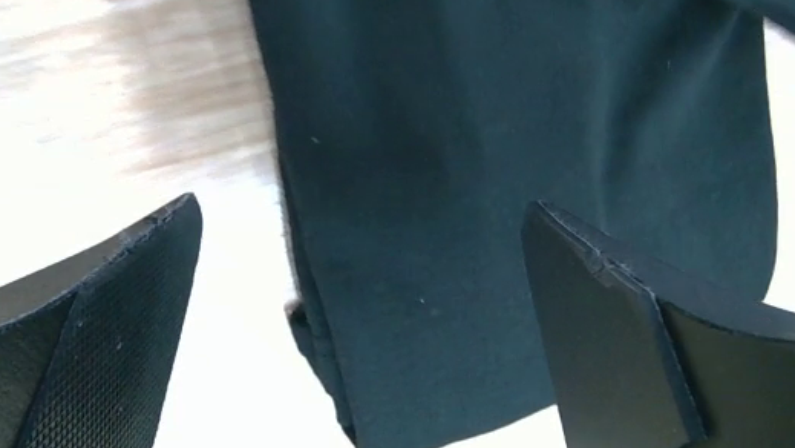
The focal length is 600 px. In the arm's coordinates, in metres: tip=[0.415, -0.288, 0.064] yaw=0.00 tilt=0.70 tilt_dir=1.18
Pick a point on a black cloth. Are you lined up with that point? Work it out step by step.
Black cloth: pixel (486, 45)
Spot straight below the gripper: (324, 163)
Offset right in the image ≈ 0.053 m
Offset up in the image ≈ 0.036 m
Image right, in the arm's axes = (cos(yaw), sin(yaw)) = (cos(0.00), sin(0.00)) = (1.000, 0.000)
Image up, in the arm's axes = (-sin(yaw), cos(yaw)) = (0.000, 1.000)
Move = offset right * image right + offset up * image up = 0.053 * (1.000, 0.000) + 0.036 * (0.000, 1.000) = (0.053, 0.036) m
New position = tip + move = (0.415, -0.288) + (0.053, 0.036) = (0.468, -0.252) m
Length of the move = sqrt(0.053^2 + 0.036^2) = 0.064 m
Lined up (within 0.02 m)? 0.064 >= 0.02, so no
